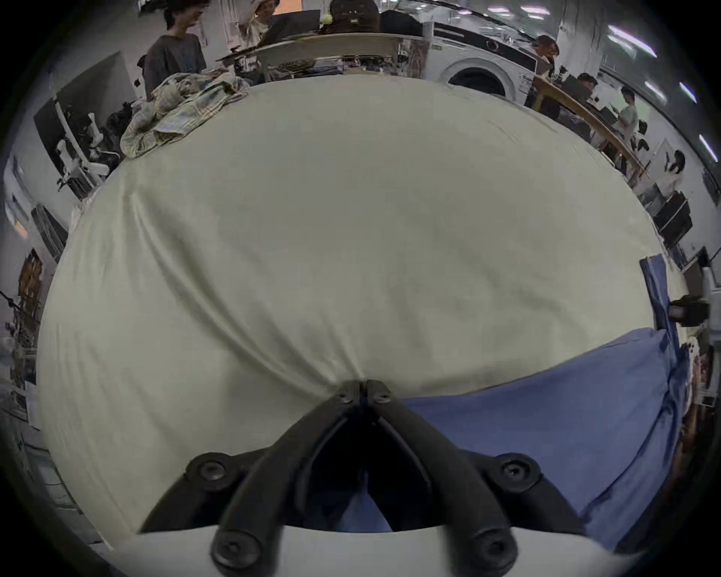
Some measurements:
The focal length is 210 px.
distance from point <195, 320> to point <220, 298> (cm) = 2.2
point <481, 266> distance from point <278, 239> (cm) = 12.7
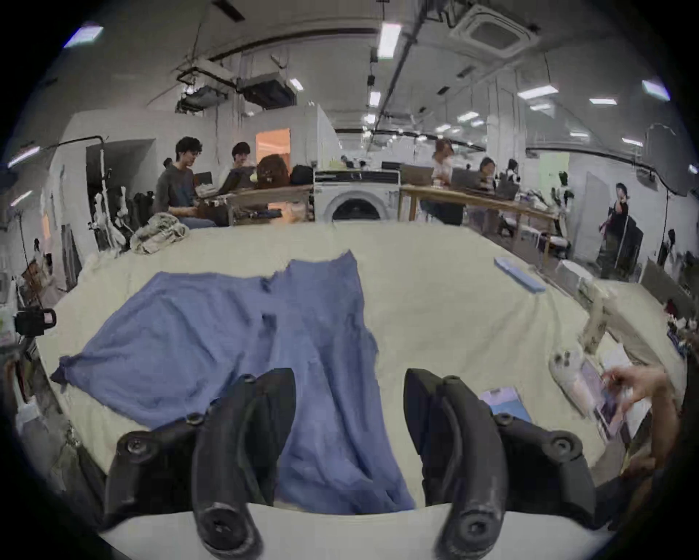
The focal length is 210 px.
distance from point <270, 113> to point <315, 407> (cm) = 702.3
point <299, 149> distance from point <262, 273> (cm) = 615.6
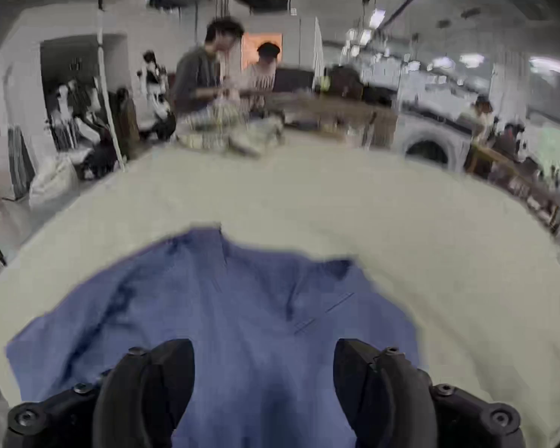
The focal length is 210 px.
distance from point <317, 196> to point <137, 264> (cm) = 33.0
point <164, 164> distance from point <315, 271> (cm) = 48.2
